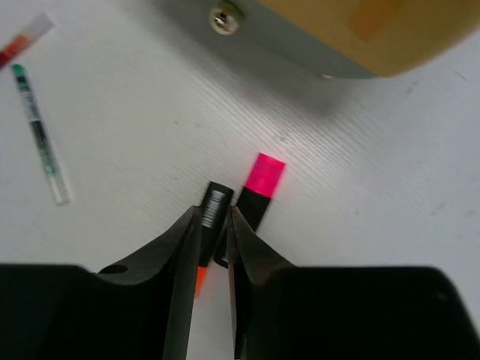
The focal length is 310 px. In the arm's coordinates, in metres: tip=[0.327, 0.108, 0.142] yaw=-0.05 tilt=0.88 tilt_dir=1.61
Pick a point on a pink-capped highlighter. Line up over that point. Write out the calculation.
Pink-capped highlighter: pixel (261, 185)
Where the gripper would land: (236, 196)
Offset right in the picture ≈ 0.022 m
Offset up in the picture ≈ 0.010 m
Picture right, in the arm's axes = (cos(yaw), sin(yaw)) = (cos(-0.05), sin(-0.05)) = (0.999, -0.050)
Picture up, in the arm's axes = (-sin(yaw), cos(yaw)) = (0.050, 0.999)
Move = offset right * picture right + offset up * picture up = 0.022 * (0.999, -0.050) + 0.010 * (0.050, 0.999) = (0.022, 0.009) m
Goal = tip + move = (0.327, 0.108) + (0.022, 0.009) = (0.349, 0.117) m
Length of the move = sqrt(0.022^2 + 0.009^2) = 0.024 m
Lined up already (within 0.02 m)? 0.024 >= 0.02, so no
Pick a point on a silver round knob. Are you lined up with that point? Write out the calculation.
Silver round knob: pixel (225, 16)
Where the gripper would land: (236, 196)
Offset right in the picture ≈ -0.003 m
Offset up in the picture ≈ 0.128 m
Picture right, in the arm's axes = (cos(yaw), sin(yaw)) = (cos(-0.05), sin(-0.05)) = (0.999, -0.050)
Picture up, in the arm's axes = (-sin(yaw), cos(yaw)) = (0.050, 0.999)
Move = offset right * picture right + offset up * picture up = -0.003 * (0.999, -0.050) + 0.128 * (0.050, 0.999) = (0.003, 0.128) m
Goal = tip + move = (0.327, 0.108) + (0.003, 0.128) = (0.330, 0.236) m
Length of the move = sqrt(0.003^2 + 0.128^2) = 0.128 m
Lined up (within 0.02 m)? 0.128 >= 0.02, so no
